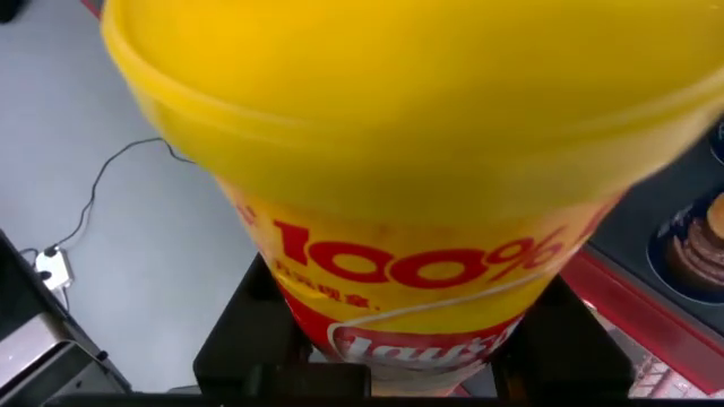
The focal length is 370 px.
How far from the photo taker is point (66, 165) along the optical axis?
1.601 metres

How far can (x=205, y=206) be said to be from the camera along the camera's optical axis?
1.398m

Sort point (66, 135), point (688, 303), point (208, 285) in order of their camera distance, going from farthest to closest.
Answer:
point (66, 135) → point (208, 285) → point (688, 303)

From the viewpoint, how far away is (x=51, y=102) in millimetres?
1790

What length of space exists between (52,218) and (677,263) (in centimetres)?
191.3

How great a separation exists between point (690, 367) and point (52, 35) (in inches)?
109.51

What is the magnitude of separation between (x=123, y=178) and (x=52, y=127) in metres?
0.549

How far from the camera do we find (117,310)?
1288 millimetres

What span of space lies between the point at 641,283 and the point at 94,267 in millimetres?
1630

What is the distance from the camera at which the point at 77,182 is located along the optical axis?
61.03 inches

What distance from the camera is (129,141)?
5.241ft

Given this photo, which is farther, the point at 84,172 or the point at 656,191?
the point at 84,172

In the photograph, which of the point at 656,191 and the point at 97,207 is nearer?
the point at 656,191

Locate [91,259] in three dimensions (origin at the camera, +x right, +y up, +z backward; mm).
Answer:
(-1006, -207, -1388)

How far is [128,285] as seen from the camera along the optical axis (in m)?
1.318

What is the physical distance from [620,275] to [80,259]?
1.683 m

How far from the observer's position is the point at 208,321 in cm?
122.2

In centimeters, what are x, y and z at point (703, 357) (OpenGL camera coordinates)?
(22.9, -10.2, -24.8)

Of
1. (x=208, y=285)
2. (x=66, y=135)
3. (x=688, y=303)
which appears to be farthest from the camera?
(x=66, y=135)

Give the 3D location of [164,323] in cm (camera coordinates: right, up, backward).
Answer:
(-65.3, -40.1, -124.2)

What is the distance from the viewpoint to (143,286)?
130.9 cm

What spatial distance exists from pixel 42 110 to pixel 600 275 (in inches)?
91.48
